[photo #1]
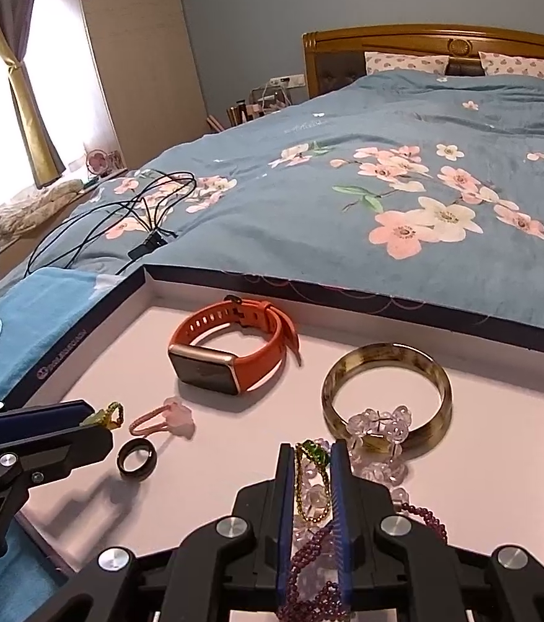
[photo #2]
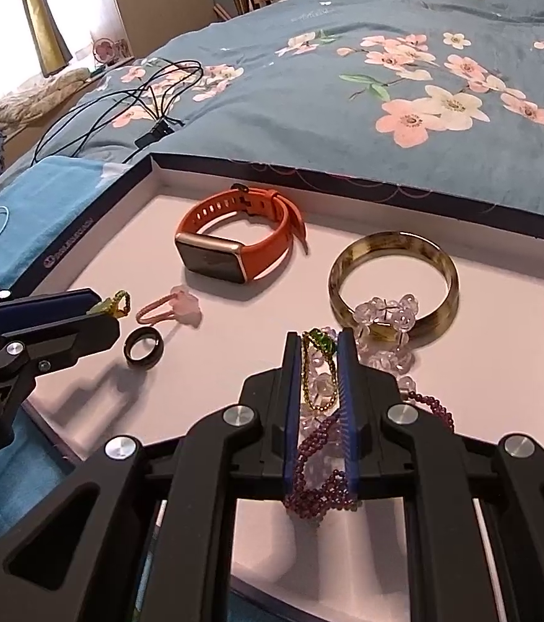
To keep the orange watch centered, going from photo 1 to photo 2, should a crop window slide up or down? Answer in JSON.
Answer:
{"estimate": "up"}
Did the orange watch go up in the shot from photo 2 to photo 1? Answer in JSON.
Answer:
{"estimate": "no"}
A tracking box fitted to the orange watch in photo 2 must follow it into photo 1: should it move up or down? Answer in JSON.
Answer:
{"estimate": "down"}
